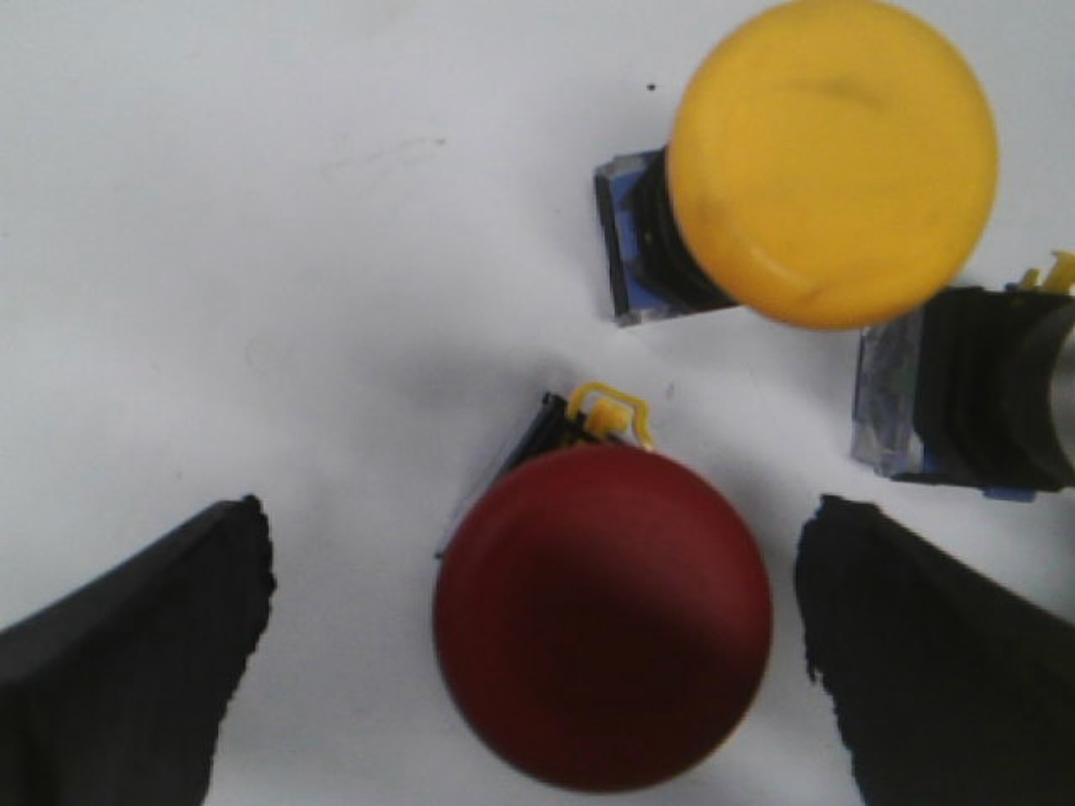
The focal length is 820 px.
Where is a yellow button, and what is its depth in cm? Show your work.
Location: (833, 141)
Endpoints: (669, 164), (996, 164)
Apparent size = 996 − 669 = 327 px
Actual size ≈ 3.8 cm
Distance from the camera = focal length × actual size ÷ apparent size = 820 × 3.8 ÷ 327 = 9.5 cm
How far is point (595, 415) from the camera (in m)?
0.17
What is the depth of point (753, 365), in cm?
17.1
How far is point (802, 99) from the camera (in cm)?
9.5
